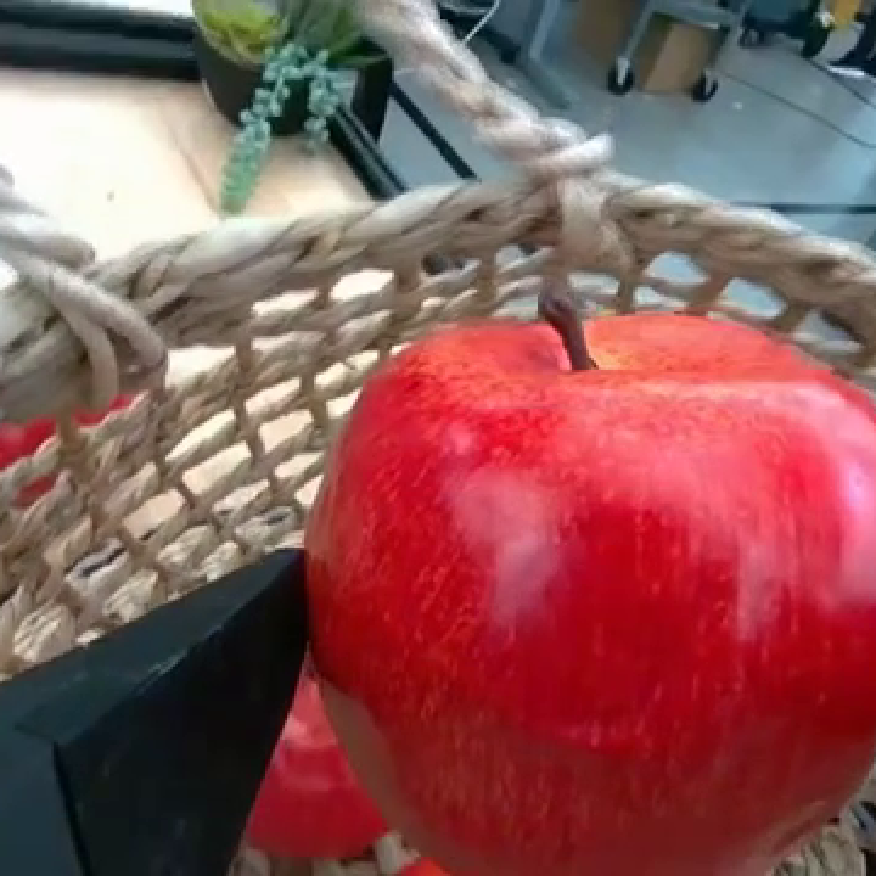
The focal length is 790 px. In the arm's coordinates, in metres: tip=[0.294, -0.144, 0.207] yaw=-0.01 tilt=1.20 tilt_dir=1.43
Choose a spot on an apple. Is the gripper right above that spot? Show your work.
Apple: pixel (616, 573)
Spot straight below the gripper: (597, 576)
Gap right in the picture ~ -0.011 m (as if seen from straight overhead; perspective puts the point's pixel right of the landing spot)
Gap up in the picture ~ -0.021 m
Picture right, in the arm's axes = (cos(yaw), sin(yaw)) = (cos(-0.01), sin(-0.01)) = (1.000, -0.010)
Picture up, in the arm's axes = (-sin(yaw), cos(yaw)) = (0.010, 1.000)
Move = gap right * picture right + gap up * picture up = -0.011 * (1.000, -0.010) + (-0.021) * (0.010, 1.000) = (-0.011, -0.021) m
New position = tip + move = (0.294, -0.144) + (-0.011, -0.021) = (0.283, -0.165) m
Distance to move = sqrt((-0.011)**2 + (-0.021)**2) = 0.024 m
Lined up (within 0.02 m)? 0.024 >= 0.02, so no
